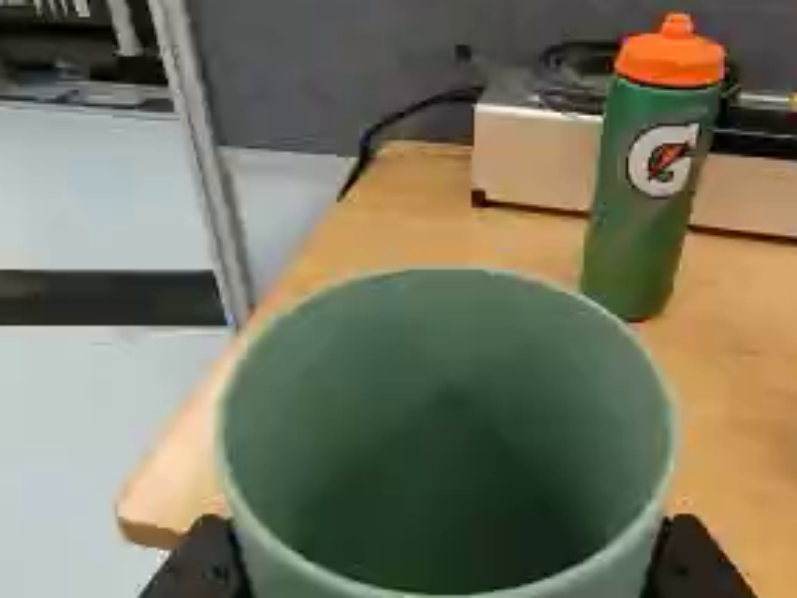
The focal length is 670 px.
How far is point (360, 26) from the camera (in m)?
0.81
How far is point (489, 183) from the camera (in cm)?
68.6
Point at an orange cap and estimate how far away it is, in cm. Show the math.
Pixel: (672, 57)
Edge pixels: (621, 49), (722, 49)
Span in the image = 722 - 621 = 101 px
Actual span ≈ 6.4 cm
Depth = focal length × actual span / span in the image = 670 × 6.4 / 101 = 42.5 cm
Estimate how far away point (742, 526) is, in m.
0.39
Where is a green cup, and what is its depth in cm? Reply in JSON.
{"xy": [447, 442], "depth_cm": 16.3}
